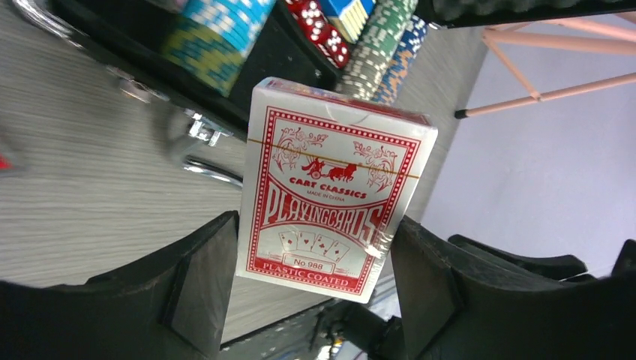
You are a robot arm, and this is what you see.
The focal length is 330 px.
the red-backed card deck at (338, 148) broader than 3.7 cm
True or false?
true
Give the depth of the red-backed card deck at (338, 148) relative to the camera.
around 11.1 cm
